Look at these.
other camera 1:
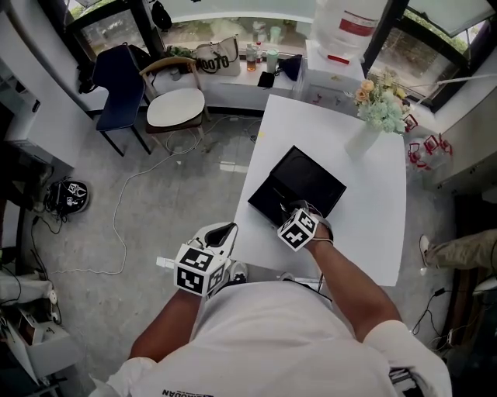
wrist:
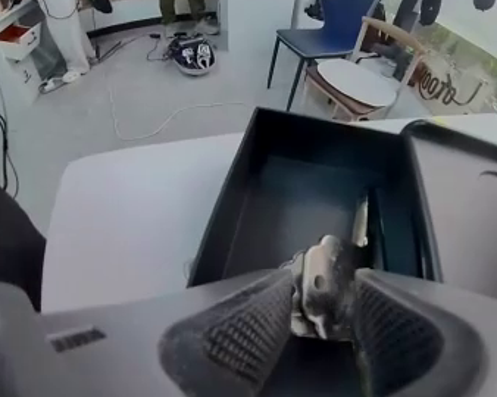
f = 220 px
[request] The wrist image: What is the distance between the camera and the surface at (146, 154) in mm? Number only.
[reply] 221
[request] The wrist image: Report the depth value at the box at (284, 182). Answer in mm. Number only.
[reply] 192
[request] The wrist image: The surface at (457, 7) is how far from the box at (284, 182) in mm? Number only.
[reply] 1459
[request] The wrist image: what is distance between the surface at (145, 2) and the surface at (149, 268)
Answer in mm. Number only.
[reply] 3020
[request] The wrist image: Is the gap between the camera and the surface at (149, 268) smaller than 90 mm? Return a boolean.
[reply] false
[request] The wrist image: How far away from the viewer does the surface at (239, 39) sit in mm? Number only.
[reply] 1702
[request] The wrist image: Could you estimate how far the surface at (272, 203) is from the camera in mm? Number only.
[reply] 185
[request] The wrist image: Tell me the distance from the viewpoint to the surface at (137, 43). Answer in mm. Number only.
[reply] 1959
